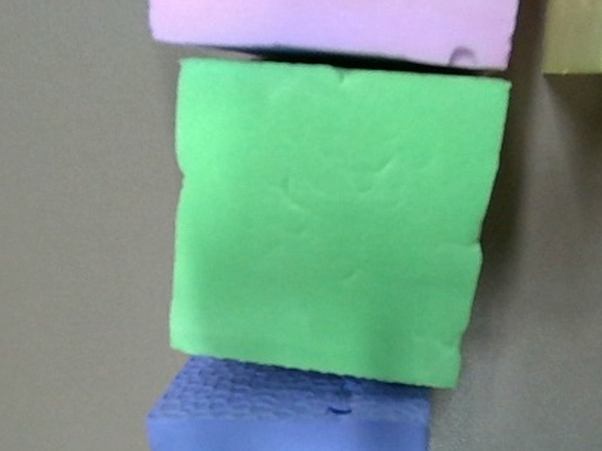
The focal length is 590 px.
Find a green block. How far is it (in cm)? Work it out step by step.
Position in the image: (339, 184)
Edge pixels: (314, 370), (345, 71)
Span in pixels = √((345 - 314)² + (370 - 71)²) = 301 px
Real span ≈ 5.8 cm
Distance from the camera = focal length × real span / span in pixels = 590 × 5.8 / 301 = 11.4 cm
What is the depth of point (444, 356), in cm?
11.9
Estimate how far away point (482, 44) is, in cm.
9.8
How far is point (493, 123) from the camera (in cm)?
10.3
